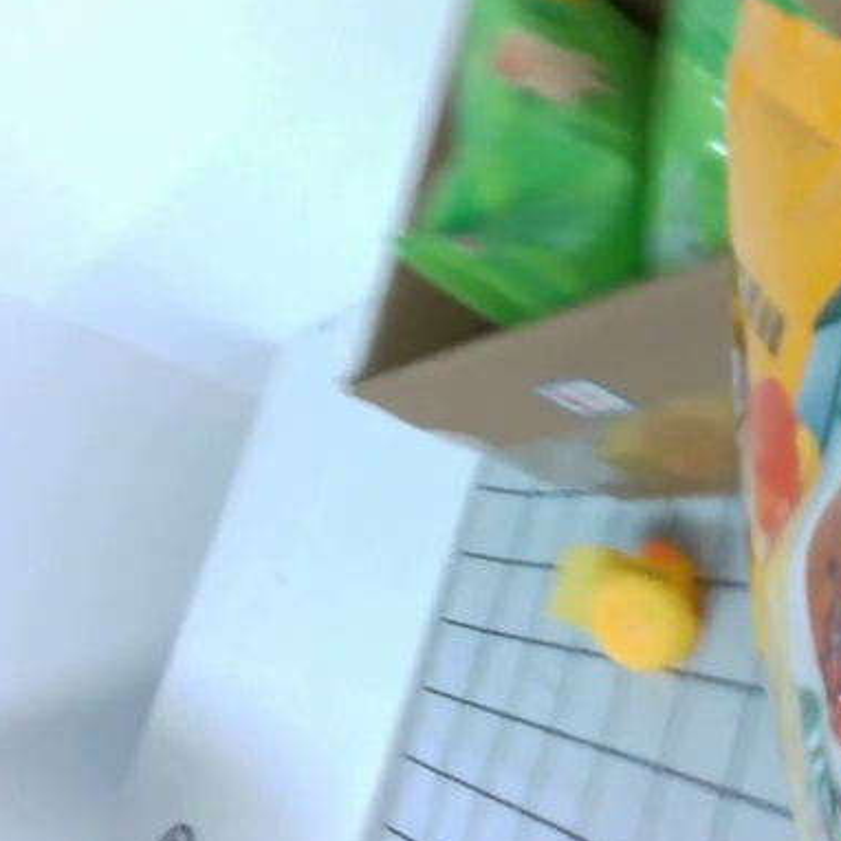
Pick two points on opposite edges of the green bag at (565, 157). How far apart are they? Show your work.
True size ≈ 7.8 cm
Endpoints: (455, 126), (641, 179)
Size in pixels = sqrt((641 - 455)^2 + (179 - 126)^2) = 193 px
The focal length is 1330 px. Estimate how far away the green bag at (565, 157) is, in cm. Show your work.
Depth = focal length * true size / size in pixels = 1330 * 7.8 / 193 = 53.8 cm
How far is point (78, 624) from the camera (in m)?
1.33
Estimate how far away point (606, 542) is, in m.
0.64
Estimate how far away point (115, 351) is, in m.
1.33
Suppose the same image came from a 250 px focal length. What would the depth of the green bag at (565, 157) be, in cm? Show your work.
Depth = focal length * true size / size in pixels = 250 * 7.8 / 193 = 10.1 cm
